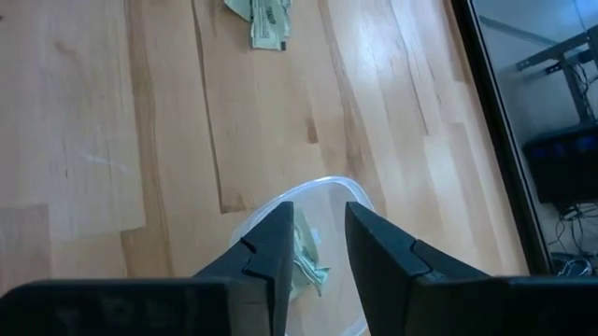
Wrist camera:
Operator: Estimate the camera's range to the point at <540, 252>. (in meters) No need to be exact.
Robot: about 0.36 meters
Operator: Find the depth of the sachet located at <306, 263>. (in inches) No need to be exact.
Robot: about 9 inches
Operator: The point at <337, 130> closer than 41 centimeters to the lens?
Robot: yes
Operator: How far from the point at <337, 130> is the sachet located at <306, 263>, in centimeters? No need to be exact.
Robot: about 11 centimeters
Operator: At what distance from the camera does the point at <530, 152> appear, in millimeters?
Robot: about 2193 millimeters
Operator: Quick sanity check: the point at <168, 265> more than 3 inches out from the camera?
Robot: yes
